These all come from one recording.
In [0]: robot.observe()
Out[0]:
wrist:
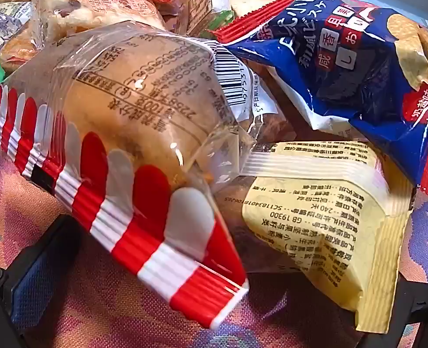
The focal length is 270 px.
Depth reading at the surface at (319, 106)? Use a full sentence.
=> Along the camera's viewing axis, the surface at (319, 106) is 9.0 centimeters out.
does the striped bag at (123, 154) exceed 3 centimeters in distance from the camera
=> yep
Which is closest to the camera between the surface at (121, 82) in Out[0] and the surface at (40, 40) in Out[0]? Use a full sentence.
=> Of the surface at (40, 40) in Out[0] and the surface at (121, 82) in Out[0], the one nearer the lens is the surface at (121, 82) in Out[0].
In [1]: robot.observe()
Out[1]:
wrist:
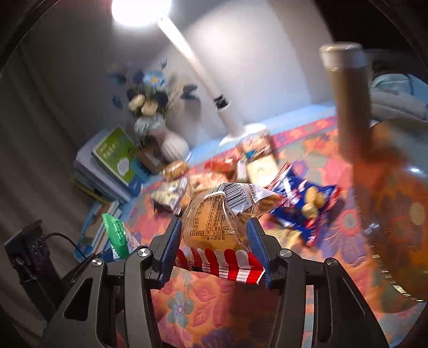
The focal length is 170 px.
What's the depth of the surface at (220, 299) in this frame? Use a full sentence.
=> Relative to the camera, the surface at (220, 299) sits at a depth of 19.2 centimeters.
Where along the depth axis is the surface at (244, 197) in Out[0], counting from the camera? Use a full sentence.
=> The z-distance from the camera to the surface at (244, 197) in Out[0] is 7.1 centimeters.
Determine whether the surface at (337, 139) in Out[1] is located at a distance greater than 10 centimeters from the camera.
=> yep
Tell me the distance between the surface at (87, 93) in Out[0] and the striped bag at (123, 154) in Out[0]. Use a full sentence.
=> distance from the surface at (87, 93) in Out[0] to the striped bag at (123, 154) in Out[0] is roughly 1.8 centimeters
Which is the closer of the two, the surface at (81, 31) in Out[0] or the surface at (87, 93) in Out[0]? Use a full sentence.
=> Measured from the camera, the closer of the surface at (81, 31) in Out[0] and the surface at (87, 93) in Out[0] is the surface at (87, 93) in Out[0].
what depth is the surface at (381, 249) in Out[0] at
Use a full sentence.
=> From the lens, the surface at (381, 249) in Out[0] is about 6.9 centimeters away.
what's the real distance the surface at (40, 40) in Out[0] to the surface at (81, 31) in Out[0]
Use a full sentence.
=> As the crow flies, the surface at (40, 40) in Out[0] to the surface at (81, 31) in Out[0] is 2.6 centimeters.
